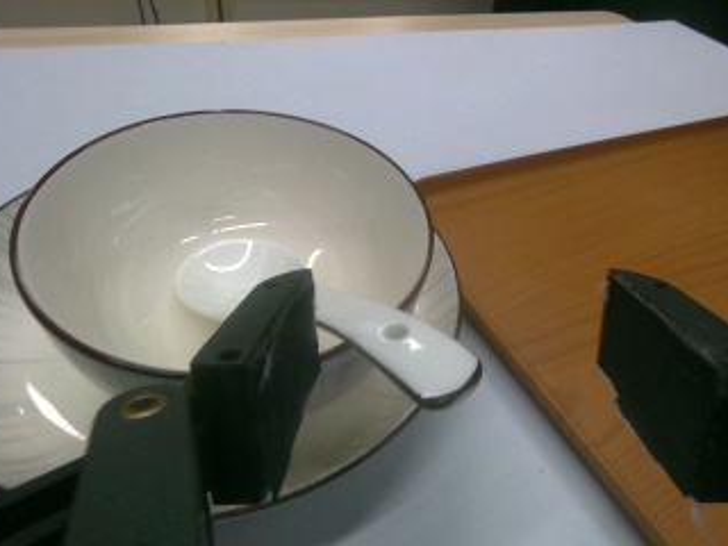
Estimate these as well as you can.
I'd like to know which is nearer the camera: pixel [312, 162] or pixel [613, 237]. -> pixel [312, 162]
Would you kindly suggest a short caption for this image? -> Tableware in front of a robot gripper
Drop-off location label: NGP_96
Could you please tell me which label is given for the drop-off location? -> NGP_96
Is the white ceramic soup spoon seen at [385, 340] more remote from the camera than pixel [574, 78]? Write 1 for yes and 0 for no. -> 0
Could you work out the distance between pixel [410, 219] and the white ceramic soup spoon seen at [385, 340] in cm? Roughly is fine. -> 7
how much further back is pixel [321, 214] compared to pixel [98, 308]
[cm] Roughly is fine. -> 3
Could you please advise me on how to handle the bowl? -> Gently, as it may break.
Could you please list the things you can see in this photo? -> A bowl, a plate, a spoon and a brown wood-grain tray or board are on a white surface, with dark gripper jaws in front.
